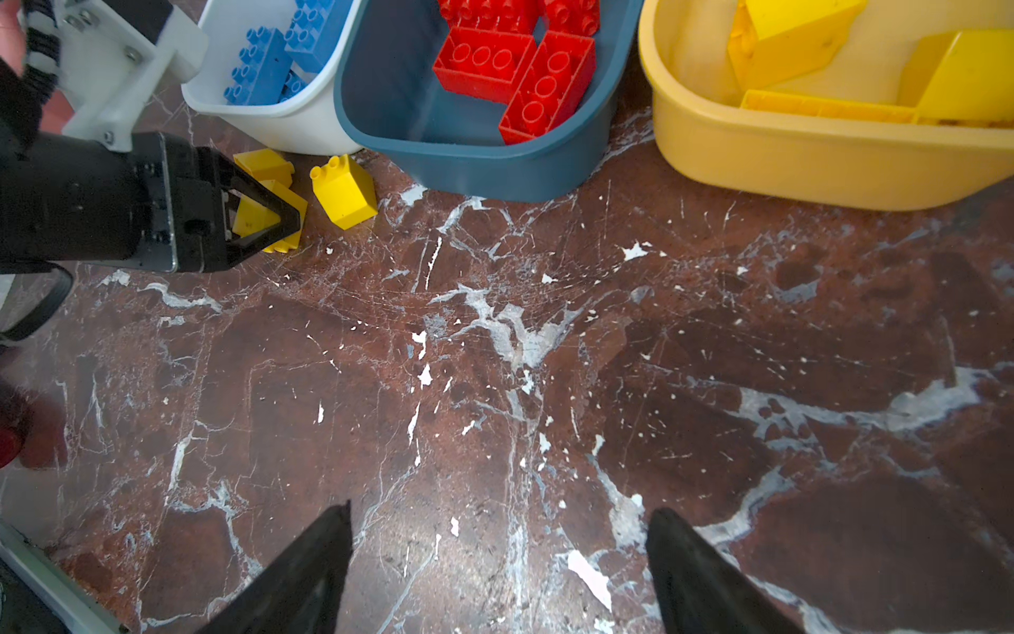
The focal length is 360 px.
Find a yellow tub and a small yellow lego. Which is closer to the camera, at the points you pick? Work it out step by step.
Yellow tub: pixel (836, 161), depth ≈ 13.7 cm
Small yellow lego: pixel (343, 183), depth ≈ 24.7 cm
Compare the depths: 13.7 < 24.7
Closer to the camera: yellow tub
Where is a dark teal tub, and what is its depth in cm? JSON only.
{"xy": [403, 117], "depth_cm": 24.8}
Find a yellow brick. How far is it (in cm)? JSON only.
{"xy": [255, 216], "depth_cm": 26.6}
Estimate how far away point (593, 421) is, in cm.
18.8
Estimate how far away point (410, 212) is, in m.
0.256
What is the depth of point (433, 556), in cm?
20.1
